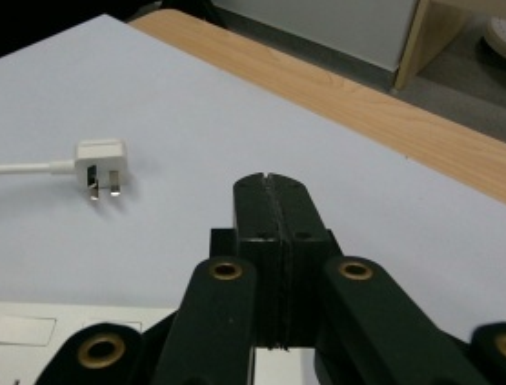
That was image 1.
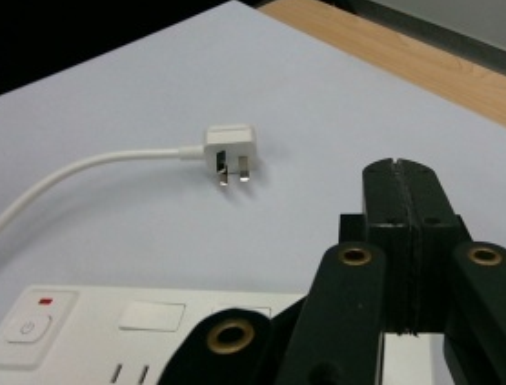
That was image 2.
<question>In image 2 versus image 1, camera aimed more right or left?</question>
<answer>left</answer>
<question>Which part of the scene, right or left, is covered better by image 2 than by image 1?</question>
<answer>left</answer>
